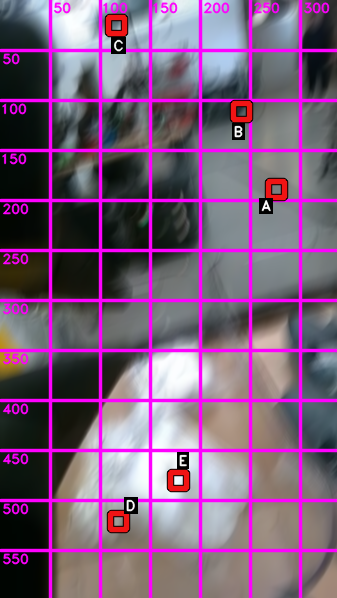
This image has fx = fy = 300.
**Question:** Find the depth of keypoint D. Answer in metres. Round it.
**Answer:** Depth: 0.2 m.

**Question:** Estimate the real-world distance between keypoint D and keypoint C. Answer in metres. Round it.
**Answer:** Somewhere around 5.6 m.

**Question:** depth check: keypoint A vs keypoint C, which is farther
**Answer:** I think keypoint C.

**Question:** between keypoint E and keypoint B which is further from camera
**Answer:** It's keypoint B.

